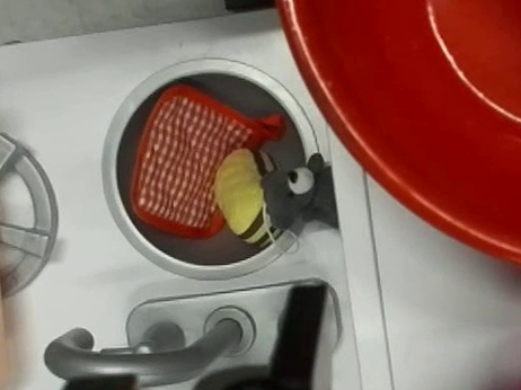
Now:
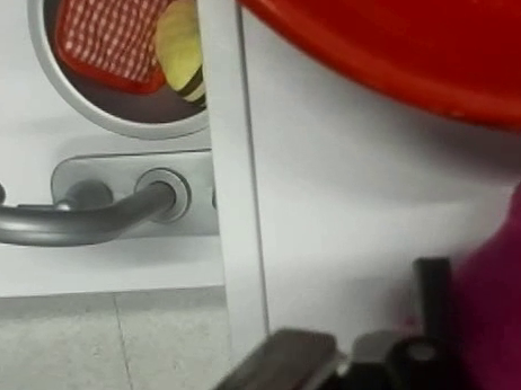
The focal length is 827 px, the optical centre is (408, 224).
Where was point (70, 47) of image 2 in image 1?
[143, 203]
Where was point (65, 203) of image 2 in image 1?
[145, 345]
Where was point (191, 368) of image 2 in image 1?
out of view
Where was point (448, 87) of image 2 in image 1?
out of view
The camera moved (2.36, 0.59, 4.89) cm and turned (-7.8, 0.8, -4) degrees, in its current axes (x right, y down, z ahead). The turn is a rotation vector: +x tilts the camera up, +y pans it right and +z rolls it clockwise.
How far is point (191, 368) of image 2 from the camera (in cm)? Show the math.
In image 1: out of view, so can't triangulate
Depth ≈ 108.0 cm
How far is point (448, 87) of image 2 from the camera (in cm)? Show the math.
In image 1: out of view, so can't triangulate
Depth ≈ 13.6 cm
